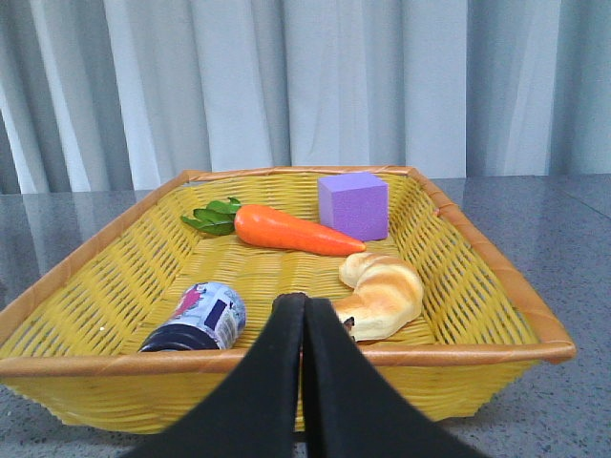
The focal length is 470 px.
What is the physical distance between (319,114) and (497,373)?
543 mm

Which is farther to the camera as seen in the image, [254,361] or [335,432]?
[254,361]

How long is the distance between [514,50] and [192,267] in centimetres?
54.0

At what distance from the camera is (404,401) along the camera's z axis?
0.072 meters

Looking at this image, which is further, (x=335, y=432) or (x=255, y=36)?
(x=255, y=36)

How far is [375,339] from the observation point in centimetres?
31.8

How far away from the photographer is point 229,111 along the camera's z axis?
0.698 m

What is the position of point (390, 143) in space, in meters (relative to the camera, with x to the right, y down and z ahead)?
(0.140, -0.118, 0.744)

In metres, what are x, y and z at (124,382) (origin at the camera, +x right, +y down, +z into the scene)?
(-0.079, 0.073, 0.211)

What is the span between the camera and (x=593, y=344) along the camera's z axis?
0.329m

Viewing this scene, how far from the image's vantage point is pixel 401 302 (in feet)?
1.054

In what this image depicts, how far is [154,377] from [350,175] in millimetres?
353

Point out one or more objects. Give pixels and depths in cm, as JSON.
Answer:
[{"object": "small bottle", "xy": [196, 320], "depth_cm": 26.9}, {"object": "yellow basket", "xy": [496, 287], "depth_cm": 27.8}, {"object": "croissant", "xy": [382, 295], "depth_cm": 32.0}]

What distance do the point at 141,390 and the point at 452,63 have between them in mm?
623

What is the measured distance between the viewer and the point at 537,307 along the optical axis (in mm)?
238

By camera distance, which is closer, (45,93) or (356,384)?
(356,384)

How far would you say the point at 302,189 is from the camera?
0.560 metres

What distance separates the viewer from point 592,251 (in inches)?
18.57
